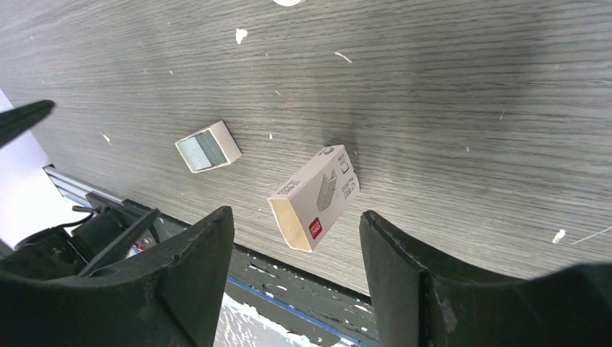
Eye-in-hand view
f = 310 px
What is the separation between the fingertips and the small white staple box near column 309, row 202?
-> 9 mm
